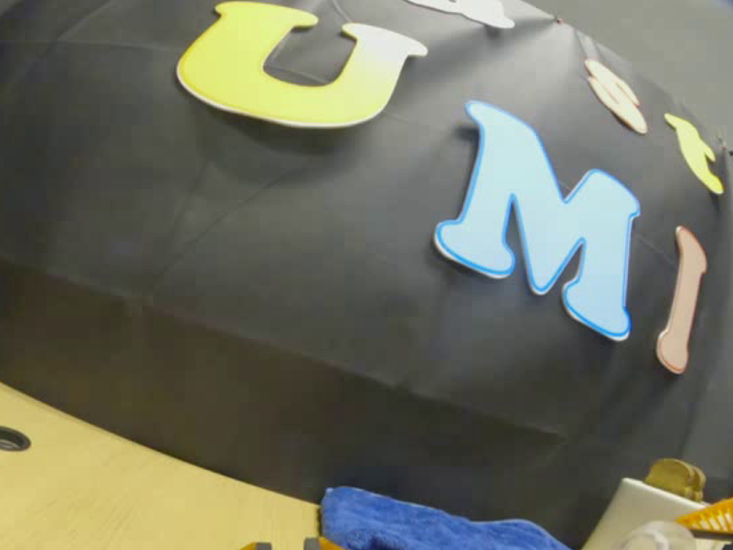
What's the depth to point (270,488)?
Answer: It's 44.5 centimetres away.
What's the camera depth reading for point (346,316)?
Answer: Looks like 50.7 centimetres.
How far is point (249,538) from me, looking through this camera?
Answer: The camera is 29.4 centimetres from point (249,538).
